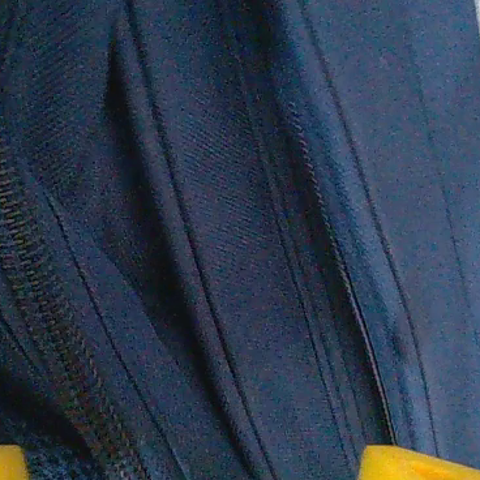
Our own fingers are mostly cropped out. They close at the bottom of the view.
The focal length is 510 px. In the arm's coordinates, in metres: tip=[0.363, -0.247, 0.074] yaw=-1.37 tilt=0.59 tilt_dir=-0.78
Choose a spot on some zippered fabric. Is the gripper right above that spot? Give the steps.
Zippered fabric: at (191, 361)
Going straight down, the gripper lands at: (165, 452)
Offset right in the picture ≈ 0.012 m
Offset up in the picture ≈ 0.014 m
Picture right, in the arm's axes = (cos(yaw), sin(yaw)) = (cos(-1.37), sin(-1.37)) = (0.199, -0.980)
Picture up, in the arm's axes = (-sin(yaw), cos(yaw)) = (0.980, 0.199)
Move = offset right × picture right + offset up × picture up = 0.012 × (0.199, -0.980) + 0.014 × (0.980, 0.199) = (0.016, -0.009) m
New position = tip + move = (0.363, -0.247) + (0.016, -0.009) = (0.379, -0.256) m
Length of the move = √(0.016² + (-0.009)²) = 0.018 m
Lined up (within 0.02 m)? 0.018 < 0.02, so yes
